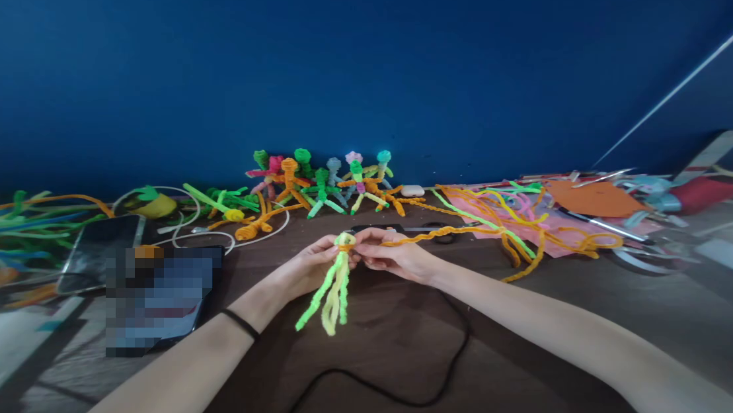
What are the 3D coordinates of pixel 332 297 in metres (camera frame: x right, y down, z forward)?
(-0.033, 0.120, 0.200)

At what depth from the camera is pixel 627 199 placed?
448mm

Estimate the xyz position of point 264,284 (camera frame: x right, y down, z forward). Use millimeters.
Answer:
(-117, 120, 233)

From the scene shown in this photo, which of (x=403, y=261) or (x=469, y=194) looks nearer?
(x=403, y=261)

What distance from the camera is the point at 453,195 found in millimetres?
487

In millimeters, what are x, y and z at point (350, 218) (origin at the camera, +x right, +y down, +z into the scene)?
(-30, 33, 415)

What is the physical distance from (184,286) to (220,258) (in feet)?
0.198

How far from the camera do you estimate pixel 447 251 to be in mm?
349

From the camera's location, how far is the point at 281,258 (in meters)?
0.320

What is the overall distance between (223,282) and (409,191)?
1.320 ft

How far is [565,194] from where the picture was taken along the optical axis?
471 millimetres

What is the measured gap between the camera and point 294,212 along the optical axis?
42.1cm

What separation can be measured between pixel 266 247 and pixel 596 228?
0.598 meters

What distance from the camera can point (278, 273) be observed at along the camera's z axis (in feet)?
0.787

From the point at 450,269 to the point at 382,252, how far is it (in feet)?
0.276

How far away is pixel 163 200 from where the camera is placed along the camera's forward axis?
0.373 metres

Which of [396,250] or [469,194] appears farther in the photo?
[469,194]

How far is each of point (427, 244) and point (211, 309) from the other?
320 mm

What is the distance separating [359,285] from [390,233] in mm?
105

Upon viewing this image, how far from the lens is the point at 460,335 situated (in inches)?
8.86
